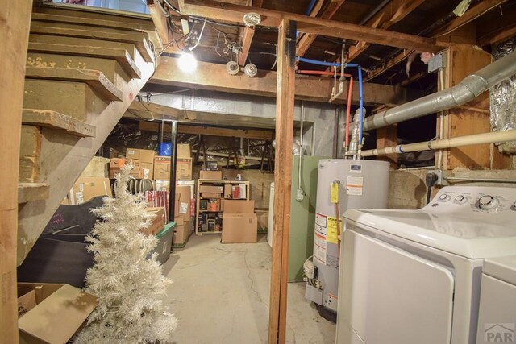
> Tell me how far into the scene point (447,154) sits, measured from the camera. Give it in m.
About 1.77m
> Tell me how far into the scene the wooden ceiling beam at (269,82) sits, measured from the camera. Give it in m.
About 2.26m
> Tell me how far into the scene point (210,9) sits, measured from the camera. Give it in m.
About 1.50m
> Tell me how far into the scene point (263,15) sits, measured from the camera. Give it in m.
About 1.53m
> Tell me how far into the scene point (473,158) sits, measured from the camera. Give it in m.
About 1.76m
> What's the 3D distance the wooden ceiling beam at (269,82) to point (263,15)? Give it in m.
About 0.75m
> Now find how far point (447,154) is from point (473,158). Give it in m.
About 0.18m
